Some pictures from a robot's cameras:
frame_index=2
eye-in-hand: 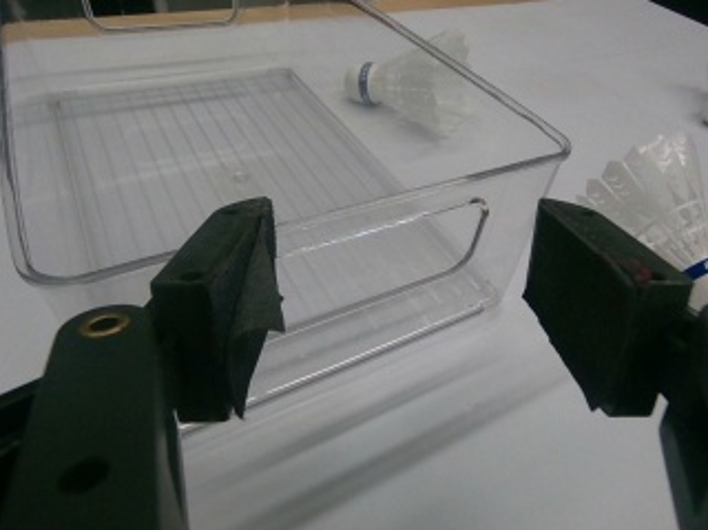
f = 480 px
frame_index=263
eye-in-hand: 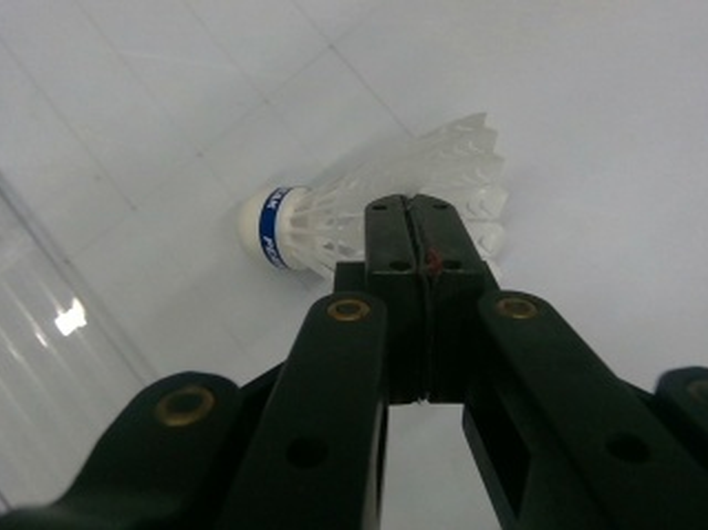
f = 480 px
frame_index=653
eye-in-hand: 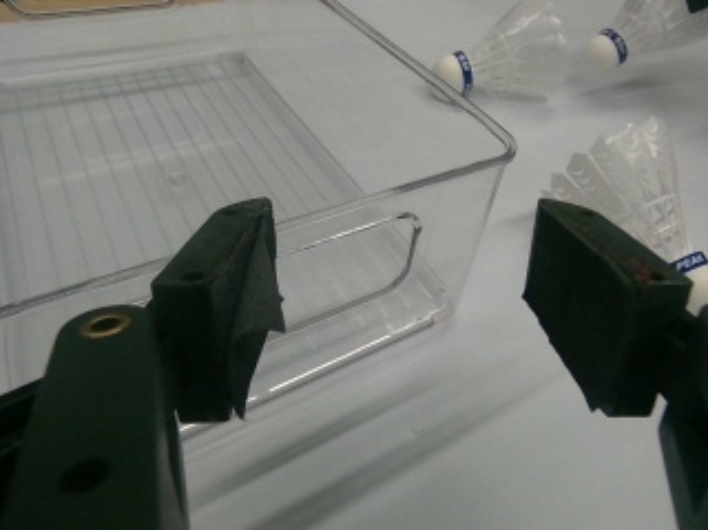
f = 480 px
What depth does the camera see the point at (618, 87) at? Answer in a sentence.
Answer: The z-distance from the camera to the point at (618, 87) is 0.345m.
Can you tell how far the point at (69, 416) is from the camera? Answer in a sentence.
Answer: From the look of it, the point at (69, 416) is 0.059m from the camera.
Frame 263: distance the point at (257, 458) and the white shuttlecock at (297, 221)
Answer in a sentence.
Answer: As the crow flies, the point at (257, 458) to the white shuttlecock at (297, 221) is 0.106m.
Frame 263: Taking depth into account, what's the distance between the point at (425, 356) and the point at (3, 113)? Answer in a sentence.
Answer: Measured point to point, the point at (425, 356) and the point at (3, 113) are 0.183m apart.
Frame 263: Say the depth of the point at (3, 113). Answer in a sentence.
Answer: The image puts the point at (3, 113) at a depth of 0.180m.
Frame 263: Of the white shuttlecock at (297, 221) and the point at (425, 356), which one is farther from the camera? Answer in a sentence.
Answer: Checking the point at (425, 356) against the white shuttlecock at (297, 221), the farther from the camera turns out to be the white shuttlecock at (297, 221).
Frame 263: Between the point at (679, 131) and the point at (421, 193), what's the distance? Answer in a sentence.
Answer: Going straight from the point at (679, 131) to the point at (421, 193) covers 0.096m.
